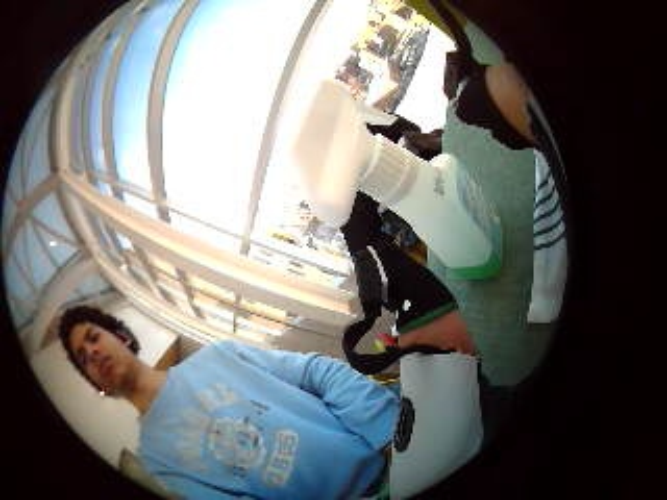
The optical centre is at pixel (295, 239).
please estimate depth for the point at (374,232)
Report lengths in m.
0.50 meters
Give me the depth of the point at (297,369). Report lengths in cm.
31 centimeters
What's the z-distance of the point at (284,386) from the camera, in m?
0.27 meters
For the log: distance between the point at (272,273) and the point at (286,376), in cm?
109 centimeters
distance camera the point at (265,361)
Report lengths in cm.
33 centimeters
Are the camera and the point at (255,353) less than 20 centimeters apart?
no
